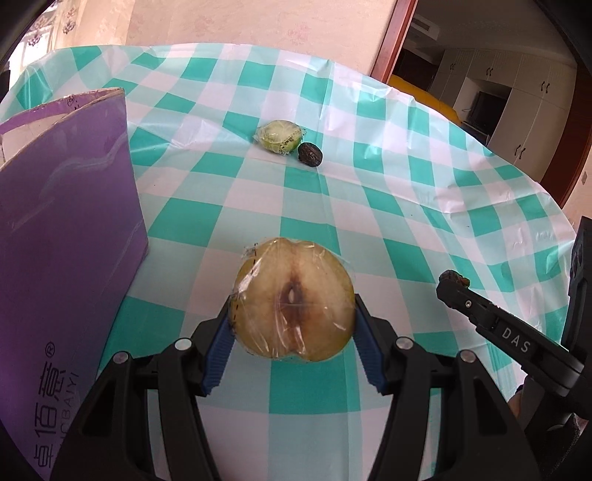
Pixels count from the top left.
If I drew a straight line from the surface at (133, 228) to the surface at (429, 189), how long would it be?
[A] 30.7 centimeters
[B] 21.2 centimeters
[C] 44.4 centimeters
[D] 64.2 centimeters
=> [C]
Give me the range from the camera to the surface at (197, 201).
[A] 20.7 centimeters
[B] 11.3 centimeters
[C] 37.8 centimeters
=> [A]
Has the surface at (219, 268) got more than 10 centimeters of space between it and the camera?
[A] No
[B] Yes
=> [B]
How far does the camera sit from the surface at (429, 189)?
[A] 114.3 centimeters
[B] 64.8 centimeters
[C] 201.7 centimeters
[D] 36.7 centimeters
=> [D]
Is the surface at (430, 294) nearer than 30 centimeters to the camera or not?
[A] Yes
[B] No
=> [A]
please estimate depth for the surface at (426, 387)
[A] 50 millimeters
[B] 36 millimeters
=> [A]
